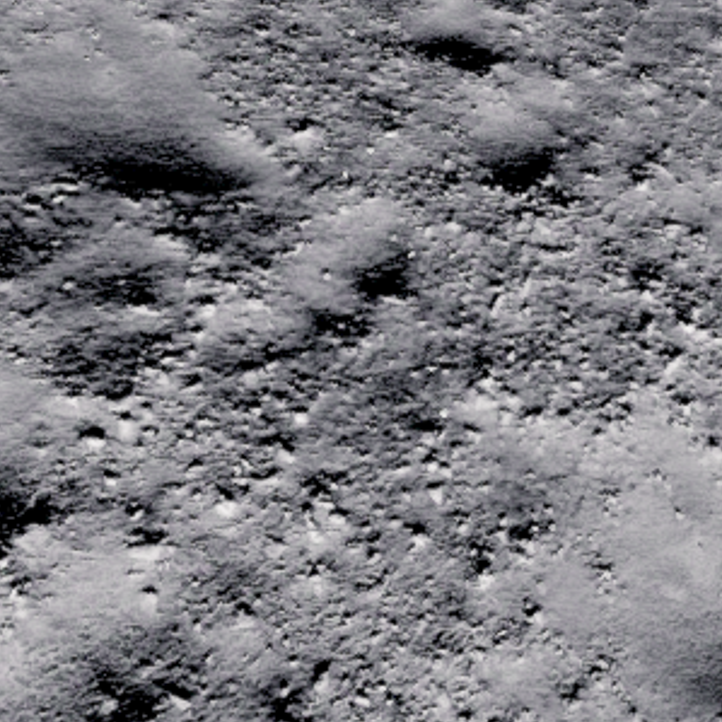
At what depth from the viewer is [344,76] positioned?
479 centimetres

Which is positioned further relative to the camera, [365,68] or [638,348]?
[365,68]

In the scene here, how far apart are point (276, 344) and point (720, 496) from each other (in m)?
2.51

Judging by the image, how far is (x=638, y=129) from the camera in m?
5.35

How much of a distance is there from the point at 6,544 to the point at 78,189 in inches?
69.8

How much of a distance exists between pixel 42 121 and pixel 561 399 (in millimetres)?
3204

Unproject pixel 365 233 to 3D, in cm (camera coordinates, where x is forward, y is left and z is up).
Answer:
(435, -2, 75)

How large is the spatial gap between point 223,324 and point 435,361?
1.13 metres

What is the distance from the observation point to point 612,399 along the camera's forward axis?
4.36 meters

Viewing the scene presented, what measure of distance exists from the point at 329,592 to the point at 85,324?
1.66 m

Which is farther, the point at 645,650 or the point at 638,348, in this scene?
the point at 638,348

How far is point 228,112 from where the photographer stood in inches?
174

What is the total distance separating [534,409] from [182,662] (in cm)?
209

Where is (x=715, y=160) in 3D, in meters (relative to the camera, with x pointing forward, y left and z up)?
(5.43, -2.55, 1.46)

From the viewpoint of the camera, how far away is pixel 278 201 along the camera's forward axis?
4267 millimetres

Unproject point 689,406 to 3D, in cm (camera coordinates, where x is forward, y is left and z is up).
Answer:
(449, -185, -22)

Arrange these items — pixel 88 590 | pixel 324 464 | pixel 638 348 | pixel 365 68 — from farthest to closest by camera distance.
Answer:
pixel 365 68 → pixel 638 348 → pixel 324 464 → pixel 88 590

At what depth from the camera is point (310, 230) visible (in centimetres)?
425

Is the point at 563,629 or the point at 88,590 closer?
the point at 88,590

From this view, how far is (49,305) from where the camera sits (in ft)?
12.1

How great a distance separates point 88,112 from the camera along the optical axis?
4149 millimetres

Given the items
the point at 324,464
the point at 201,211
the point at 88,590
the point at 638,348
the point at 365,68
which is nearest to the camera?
the point at 88,590

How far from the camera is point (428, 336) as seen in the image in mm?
4192
